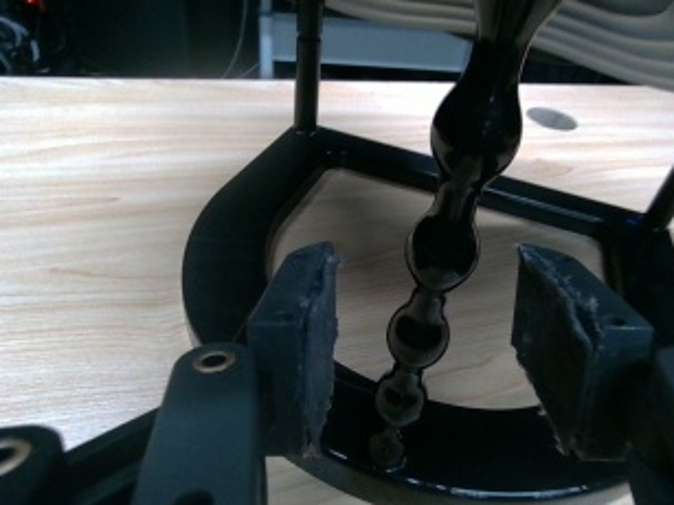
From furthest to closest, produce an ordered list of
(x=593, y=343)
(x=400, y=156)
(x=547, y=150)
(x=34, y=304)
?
(x=547, y=150) → (x=400, y=156) → (x=34, y=304) → (x=593, y=343)

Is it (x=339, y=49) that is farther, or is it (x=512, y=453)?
(x=339, y=49)

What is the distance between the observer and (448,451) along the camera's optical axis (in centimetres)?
15.6

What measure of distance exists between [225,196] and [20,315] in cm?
10.9

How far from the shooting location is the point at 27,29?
4.886 feet

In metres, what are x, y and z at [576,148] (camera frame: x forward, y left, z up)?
(0.398, -0.209, 0.091)

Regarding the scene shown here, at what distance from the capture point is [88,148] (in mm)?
324

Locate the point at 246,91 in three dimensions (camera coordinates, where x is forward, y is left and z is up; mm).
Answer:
(416, 76, 139)

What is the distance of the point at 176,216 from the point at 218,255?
6.2 centimetres

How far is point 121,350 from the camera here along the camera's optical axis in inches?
8.12

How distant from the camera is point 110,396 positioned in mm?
189

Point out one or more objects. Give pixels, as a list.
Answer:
- beaded black rod (453, 231)

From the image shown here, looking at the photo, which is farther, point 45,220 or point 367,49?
point 367,49

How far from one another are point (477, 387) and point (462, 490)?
6.9cm

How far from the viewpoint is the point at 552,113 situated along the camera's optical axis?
1.483 ft

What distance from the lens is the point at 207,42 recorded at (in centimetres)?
145.8

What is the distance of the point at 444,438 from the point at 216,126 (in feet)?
0.94

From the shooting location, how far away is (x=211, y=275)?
221mm
